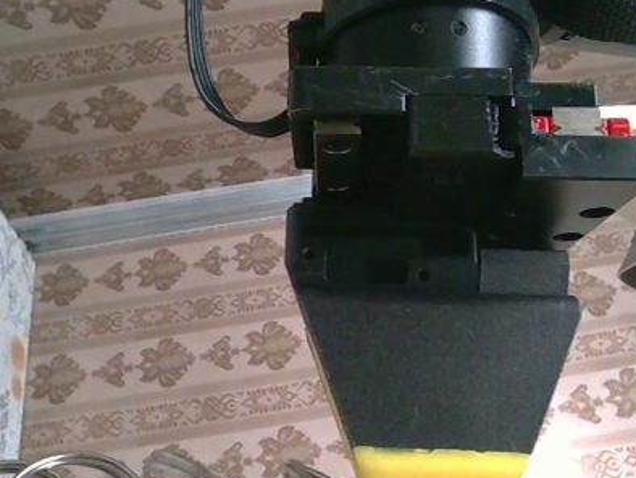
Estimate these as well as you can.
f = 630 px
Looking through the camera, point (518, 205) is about 12.6 cm away.
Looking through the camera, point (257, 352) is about 77.8 cm away.
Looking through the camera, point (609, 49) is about 20.4 cm away.
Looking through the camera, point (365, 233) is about 14.3 cm away.
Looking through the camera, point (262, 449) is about 70.3 cm away.
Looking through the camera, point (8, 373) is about 67.0 cm away.
